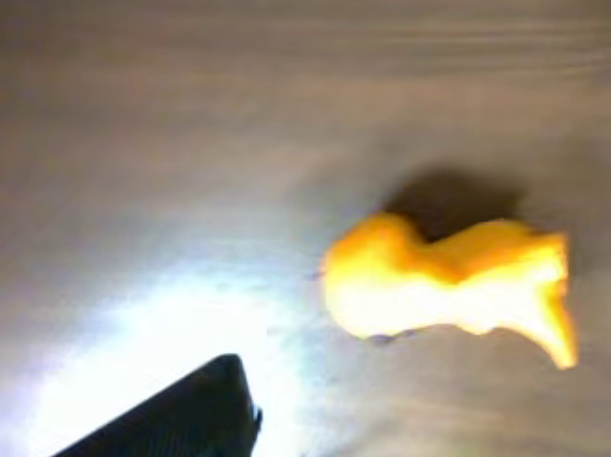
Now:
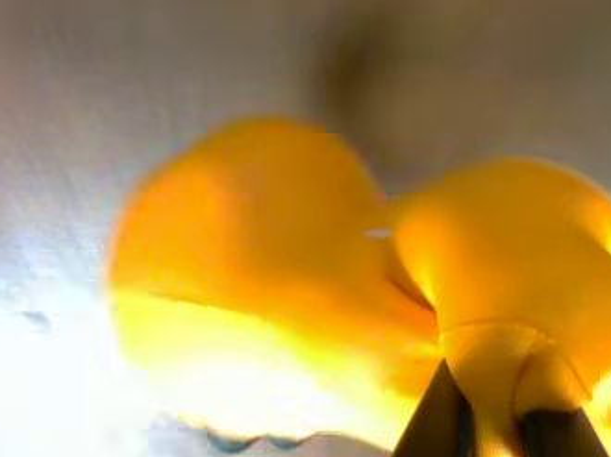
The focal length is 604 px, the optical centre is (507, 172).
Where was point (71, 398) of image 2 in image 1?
[325, 328]
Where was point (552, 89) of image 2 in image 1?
[579, 175]
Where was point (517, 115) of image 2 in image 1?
[562, 188]
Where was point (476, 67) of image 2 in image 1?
[542, 164]
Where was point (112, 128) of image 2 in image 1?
[366, 188]
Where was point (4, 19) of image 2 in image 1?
[328, 137]
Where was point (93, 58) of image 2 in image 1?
[363, 155]
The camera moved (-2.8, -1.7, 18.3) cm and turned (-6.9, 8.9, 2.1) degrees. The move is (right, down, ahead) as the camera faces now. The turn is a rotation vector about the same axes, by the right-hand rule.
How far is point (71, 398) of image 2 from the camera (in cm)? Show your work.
Match in image 1: (325, 328)
Lens distortion: too large to triangulate
Estimated depth ≈ 21.2 cm
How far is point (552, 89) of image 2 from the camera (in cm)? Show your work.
Match in image 1: (579, 175)
Lens distortion: small
Without the rotation = (579, 175) rotated by (6.9, -8.9, -2.1) degrees = (484, 101)
Parallax in x = 484 - 552 = -68 px
Pixels from centre = 484 - 507 = -23 px
Depth = (focal length × move right - pixels from centre × move ahead) / parallax = (604 × (-2.8) - (-23) × 18.3) / (-68) = (-1691.2 - (-420.9)) / (-68) = -1270.3 / (-68) = 18.7 cm
